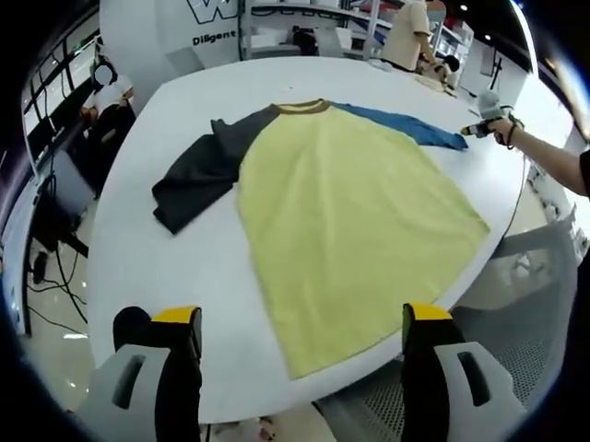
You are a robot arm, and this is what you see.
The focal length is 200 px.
**Given the white table near (184,267) and the yellow raglan shirt near (346,221), return the one closer to the camera.**
white table

**Given the spot at pixel (198,176) and the spot at pixel (295,259), return the one closer to the camera.**
spot at pixel (295,259)

**Given the spot at pixel (210,344) and the spot at pixel (433,186), return the one closer to the camera.**
spot at pixel (210,344)

